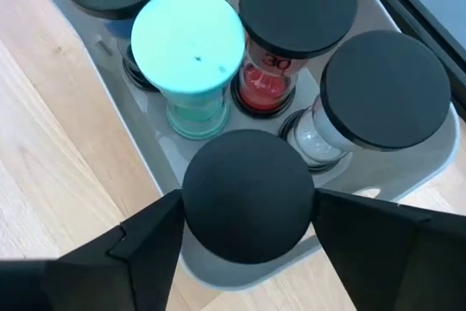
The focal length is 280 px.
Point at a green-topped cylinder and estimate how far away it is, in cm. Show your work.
Pixel: (189, 43)
Opposite edges: (140, 69), (237, 69)
Apparent span = 237 - 140 = 97 px
True span ≈ 3.8 cm
Distance = focal length * true span / apparent span = 280 * 3.8 / 97 = 11.0 cm
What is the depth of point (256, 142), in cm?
10.1
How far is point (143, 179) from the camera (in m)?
0.200
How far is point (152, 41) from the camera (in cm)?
10.9
